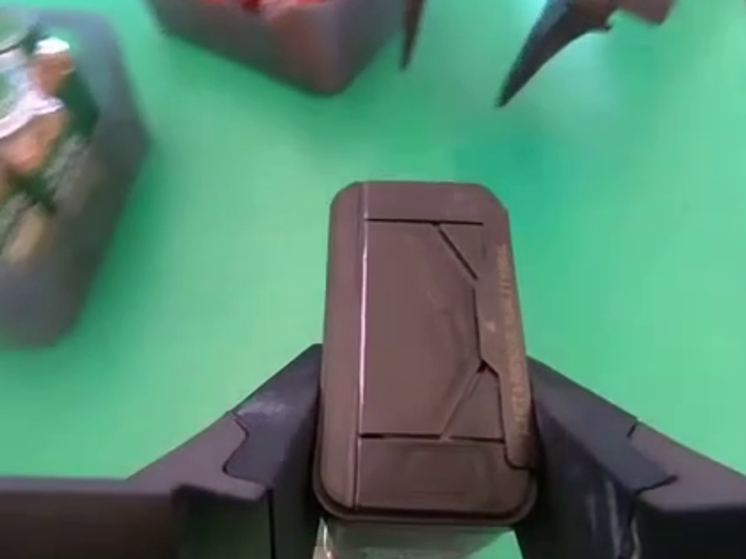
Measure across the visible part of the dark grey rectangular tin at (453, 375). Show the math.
Physical size ≈ 3.0 cm
Edge pixels: (323, 375), (527, 375)
Size in the image = 527 − 323 = 204 px
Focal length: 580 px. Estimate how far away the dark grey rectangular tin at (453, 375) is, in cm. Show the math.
Distance from the camera = focal length × physical size ÷ size in the image = 580 × 3.0 ÷ 204 = 8.5 cm
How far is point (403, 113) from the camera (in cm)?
40.3
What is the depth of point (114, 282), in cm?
35.0
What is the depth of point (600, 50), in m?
0.42
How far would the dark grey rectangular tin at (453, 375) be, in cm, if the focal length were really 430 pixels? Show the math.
Distance from the camera = focal length × physical size ÷ size in the image = 430 × 3.0 ÷ 204 = 6.3 cm
